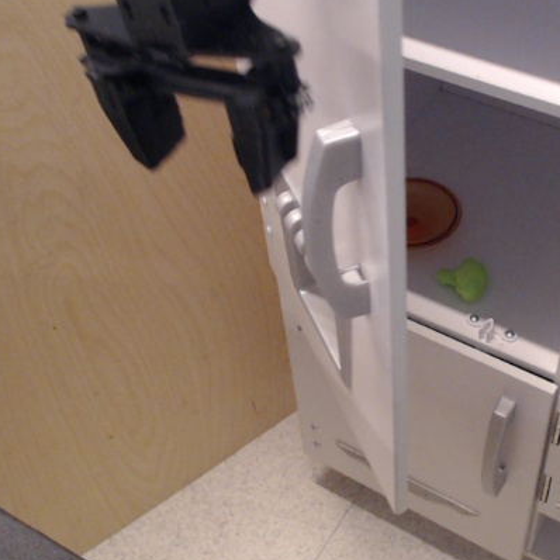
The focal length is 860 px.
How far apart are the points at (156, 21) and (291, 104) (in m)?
0.06
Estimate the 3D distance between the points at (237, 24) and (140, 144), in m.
0.07
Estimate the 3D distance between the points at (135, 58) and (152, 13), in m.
0.04
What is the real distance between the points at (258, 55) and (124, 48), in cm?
7.1
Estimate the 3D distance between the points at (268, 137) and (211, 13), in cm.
4.9
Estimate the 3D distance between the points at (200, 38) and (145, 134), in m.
0.06
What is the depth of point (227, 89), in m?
0.32
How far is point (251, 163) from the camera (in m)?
0.33
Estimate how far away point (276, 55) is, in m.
0.30
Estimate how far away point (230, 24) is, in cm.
31.7
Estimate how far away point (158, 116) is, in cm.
36.1
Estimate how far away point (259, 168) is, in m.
0.33
